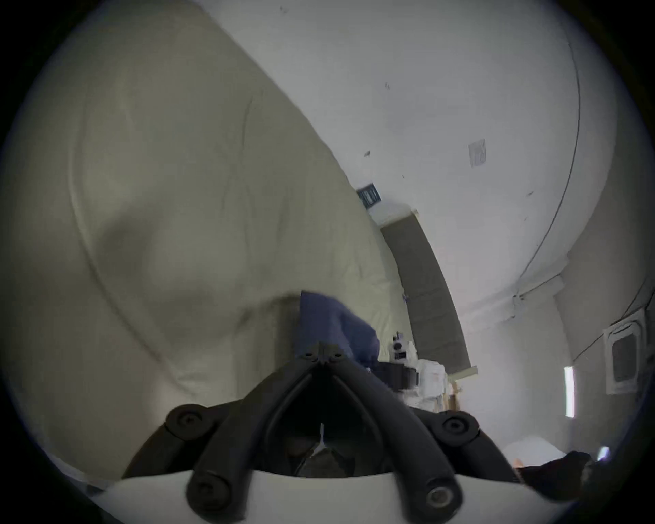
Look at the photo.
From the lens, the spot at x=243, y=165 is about 8.9 inches away.
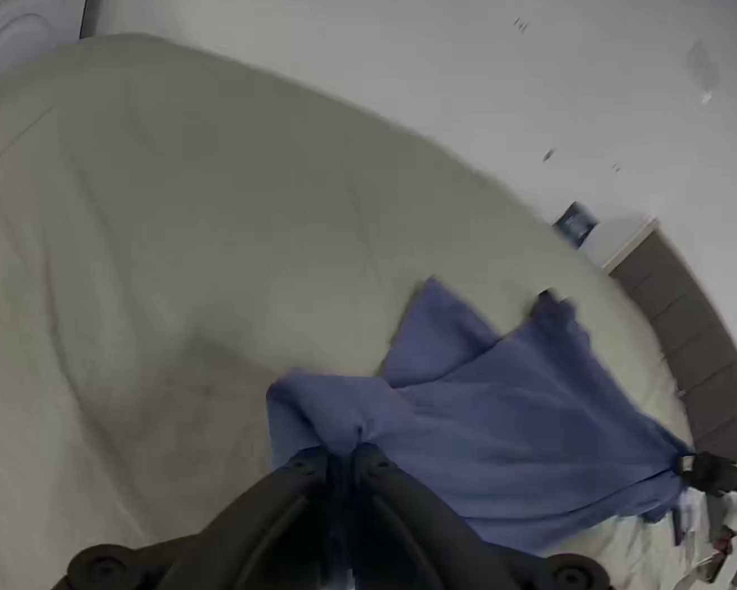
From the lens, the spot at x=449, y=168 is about 29.0 inches away.
